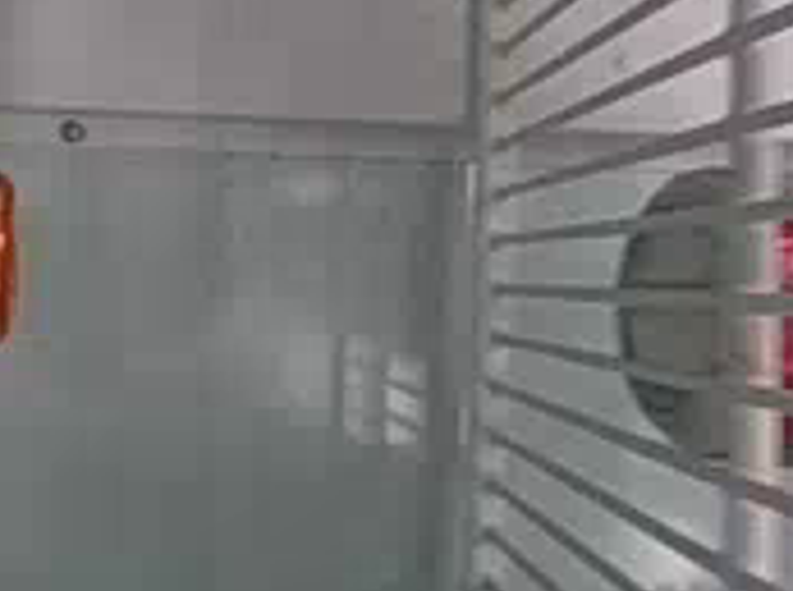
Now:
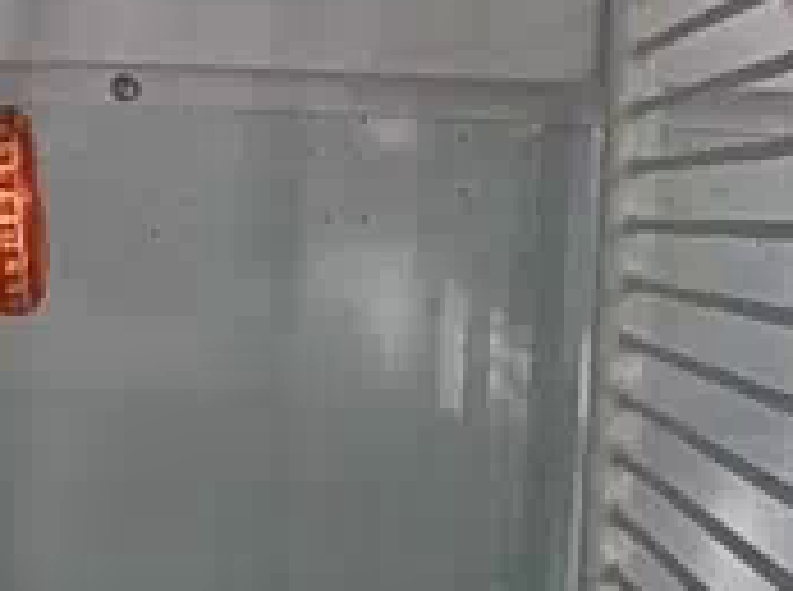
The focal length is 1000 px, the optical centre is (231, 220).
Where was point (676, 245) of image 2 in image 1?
[527, 253]
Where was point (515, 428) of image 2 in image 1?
[409, 418]
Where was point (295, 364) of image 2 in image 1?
[222, 367]
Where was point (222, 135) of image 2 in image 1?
[157, 170]
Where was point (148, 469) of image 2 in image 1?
[94, 462]
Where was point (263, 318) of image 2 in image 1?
[194, 327]
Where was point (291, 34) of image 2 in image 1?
[215, 85]
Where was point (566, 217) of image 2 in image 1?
[447, 238]
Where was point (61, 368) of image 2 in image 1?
[17, 375]
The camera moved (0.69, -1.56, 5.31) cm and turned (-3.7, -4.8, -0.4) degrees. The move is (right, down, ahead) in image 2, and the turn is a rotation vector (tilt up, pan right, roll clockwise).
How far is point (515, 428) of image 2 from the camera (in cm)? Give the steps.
Same point in image 1: (409, 418)
Lens distortion: small
Without the rotation = (409, 418) rotated by (3.7, 4.8, 0.4) degrees = (493, 356)
Parallax in y = 356 - 428 = -72 px
Pixels from centre = 356 - 220 = 136 px
Depth = (focal length * move down - pixels from centre * move ahead) / parallax = (1000 * (-1.56) - 136 * 5.31) / (-72) = (-1560 - 722.16) / (-72) = -2282.16 / (-72) = 31.7 cm
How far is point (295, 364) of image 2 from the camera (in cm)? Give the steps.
Same point in image 1: (222, 367)
Lens distortion: small
Without the rotation = (222, 367) rotated by (3.7, 4.8, 0.4) degrees = (305, 302)
Parallax in y = 302 - 364 = -62 px
Pixels from centre = 302 - 220 = 82 px
Depth = (focal length * move down - pixels from centre * move ahead) / parallax = (1000 * (-1.56) - 82 * 5.31) / (-62) = (-1560 - 435.42) / (-62) = -1995.42 / (-62) = 32.2 cm
